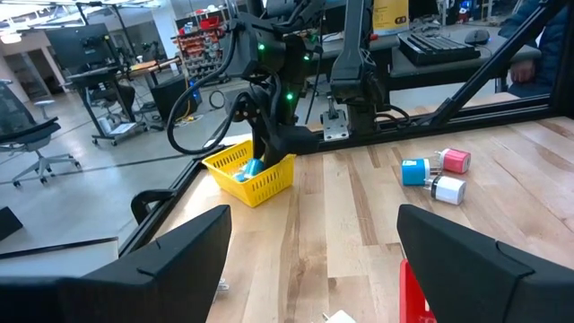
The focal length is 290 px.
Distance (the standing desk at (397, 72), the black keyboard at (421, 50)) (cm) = 8.8
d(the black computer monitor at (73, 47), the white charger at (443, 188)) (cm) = 447.4
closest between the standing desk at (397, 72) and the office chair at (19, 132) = standing desk
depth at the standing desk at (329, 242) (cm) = 36.2
